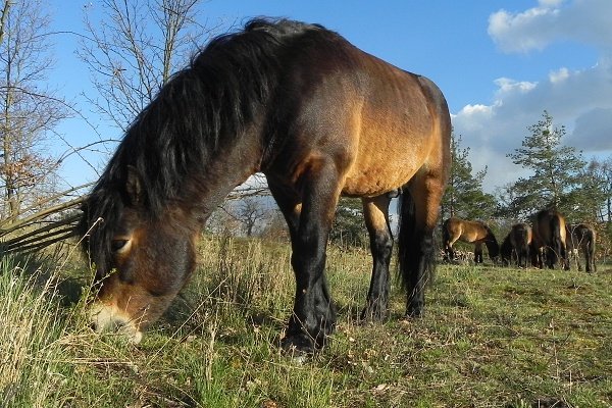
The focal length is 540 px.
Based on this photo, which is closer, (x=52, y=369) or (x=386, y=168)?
(x=52, y=369)

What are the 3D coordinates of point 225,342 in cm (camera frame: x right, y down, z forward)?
(-57, 99, 389)

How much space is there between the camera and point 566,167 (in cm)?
4041

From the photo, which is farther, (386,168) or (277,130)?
(386,168)

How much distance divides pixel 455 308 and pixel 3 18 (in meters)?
12.3

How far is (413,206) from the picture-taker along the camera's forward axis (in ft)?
20.4

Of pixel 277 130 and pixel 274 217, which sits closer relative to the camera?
pixel 277 130

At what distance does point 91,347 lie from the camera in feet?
10.3

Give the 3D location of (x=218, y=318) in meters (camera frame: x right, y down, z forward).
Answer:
(-0.68, 0.90, 4.26)

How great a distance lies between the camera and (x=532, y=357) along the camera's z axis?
3.92m

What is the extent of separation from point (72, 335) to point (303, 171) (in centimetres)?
176

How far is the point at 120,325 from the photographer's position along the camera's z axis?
11.3ft

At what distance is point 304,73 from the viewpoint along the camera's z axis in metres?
3.87

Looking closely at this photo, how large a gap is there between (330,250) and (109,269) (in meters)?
6.66

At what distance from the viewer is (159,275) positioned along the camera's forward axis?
3547mm

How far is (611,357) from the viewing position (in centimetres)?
398

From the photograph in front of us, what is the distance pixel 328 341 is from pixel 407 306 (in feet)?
6.04

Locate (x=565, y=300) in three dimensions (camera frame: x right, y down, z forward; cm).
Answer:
(310, 115, 649)

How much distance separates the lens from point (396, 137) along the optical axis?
15.8ft

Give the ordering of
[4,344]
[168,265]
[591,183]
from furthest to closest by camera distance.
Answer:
[591,183]
[168,265]
[4,344]

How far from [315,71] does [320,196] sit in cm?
94

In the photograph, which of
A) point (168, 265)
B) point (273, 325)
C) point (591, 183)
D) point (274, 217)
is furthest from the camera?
point (591, 183)

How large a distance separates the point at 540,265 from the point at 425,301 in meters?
18.3
